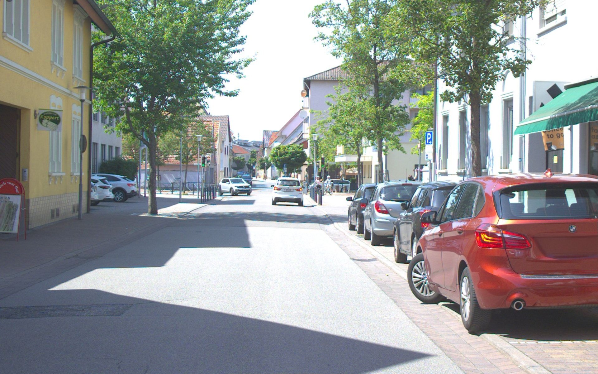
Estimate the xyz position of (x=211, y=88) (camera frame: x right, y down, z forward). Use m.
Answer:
(-3.43, -3.78, 42.80)

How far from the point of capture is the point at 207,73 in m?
45.1

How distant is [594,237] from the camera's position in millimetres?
10075

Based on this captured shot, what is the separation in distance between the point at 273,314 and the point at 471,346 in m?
2.33

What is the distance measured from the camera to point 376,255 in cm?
2143

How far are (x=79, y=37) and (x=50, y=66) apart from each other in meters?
5.55

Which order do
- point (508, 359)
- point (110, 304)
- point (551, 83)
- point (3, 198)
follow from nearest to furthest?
point (508, 359), point (110, 304), point (551, 83), point (3, 198)

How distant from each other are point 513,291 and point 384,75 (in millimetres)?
19722

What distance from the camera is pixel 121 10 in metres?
41.7

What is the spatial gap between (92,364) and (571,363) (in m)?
3.67

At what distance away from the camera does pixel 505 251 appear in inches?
393

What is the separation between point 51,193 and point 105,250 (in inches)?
432

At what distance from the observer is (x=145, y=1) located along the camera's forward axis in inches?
1599

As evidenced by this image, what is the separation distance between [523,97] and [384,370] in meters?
17.9

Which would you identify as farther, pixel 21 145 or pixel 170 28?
pixel 170 28

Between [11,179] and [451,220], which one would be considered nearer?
[451,220]

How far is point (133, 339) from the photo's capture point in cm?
895

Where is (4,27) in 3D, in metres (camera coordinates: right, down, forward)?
(-6.71, -3.54, 24.50)

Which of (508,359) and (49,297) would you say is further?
(49,297)

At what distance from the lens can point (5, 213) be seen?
24.1 meters

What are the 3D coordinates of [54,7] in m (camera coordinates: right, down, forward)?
(-7.02, -5.06, 30.84)

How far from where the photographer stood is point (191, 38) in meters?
39.6

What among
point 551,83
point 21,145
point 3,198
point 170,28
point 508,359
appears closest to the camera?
point 508,359
